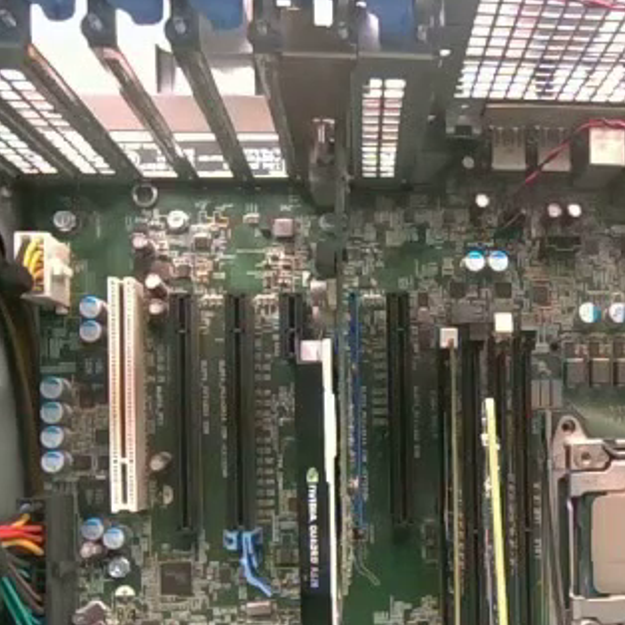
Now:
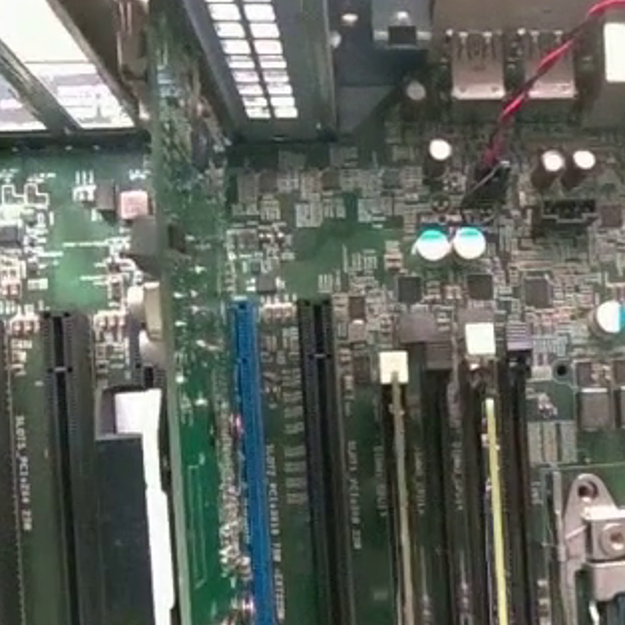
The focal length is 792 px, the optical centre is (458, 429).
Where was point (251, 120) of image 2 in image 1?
[364, 177]
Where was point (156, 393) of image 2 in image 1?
[328, 341]
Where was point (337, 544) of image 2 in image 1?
[405, 453]
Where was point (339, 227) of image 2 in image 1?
[414, 247]
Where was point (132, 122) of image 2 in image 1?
[287, 176]
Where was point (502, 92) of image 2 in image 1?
[524, 166]
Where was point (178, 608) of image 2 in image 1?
[336, 465]
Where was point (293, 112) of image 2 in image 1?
[391, 174]
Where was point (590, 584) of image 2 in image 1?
[567, 486]
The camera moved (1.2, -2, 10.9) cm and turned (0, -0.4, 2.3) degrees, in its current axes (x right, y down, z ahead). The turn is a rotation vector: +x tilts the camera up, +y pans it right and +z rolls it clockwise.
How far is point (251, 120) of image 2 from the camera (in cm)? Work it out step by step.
Match in image 1: (364, 177)
Lens distortion: small
With the camera's turn undone = (364, 177) rotated by (0, 0.4, -2.3) degrees = (360, 181)
Parallax in x = 360 − 251 = 109 px
Pixels from centre = 360 − 458 = -98 px
Depth = (focal length × move right − pixels from centre × move ahead) / parallax = (792 × 1.2 − (-98) × 10.9) / 109 = (950.4 − (-1068.2)) / 109 = 2018.6 / 109 = 18.5 cm
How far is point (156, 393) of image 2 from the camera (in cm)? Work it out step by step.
Match in image 1: (328, 341)
Lens distortion: small
With the camera's turn undone = (328, 341) rotated by (0, 0.4, -2.3) degrees = (330, 346)
Parallax in x = 330 − 156 = 174 px
Pixels from centre = 330 − 458 = -128 px
Depth = (focal length × move right − pixels from centre × move ahead) / parallax = (792 × 1.2 − (-128) × 10.9) / 174 = (950.4 − (-1395.2)) / 174 = 2345.6 / 174 = 13.5 cm
